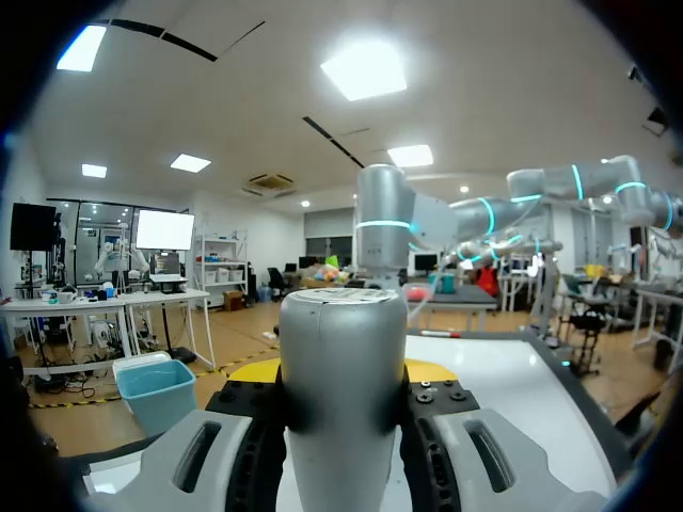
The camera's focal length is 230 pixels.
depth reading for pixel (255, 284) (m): 5.07
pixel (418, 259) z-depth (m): 4.85
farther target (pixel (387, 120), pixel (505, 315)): pixel (505, 315)
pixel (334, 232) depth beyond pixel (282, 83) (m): 4.14
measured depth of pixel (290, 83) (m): 1.55
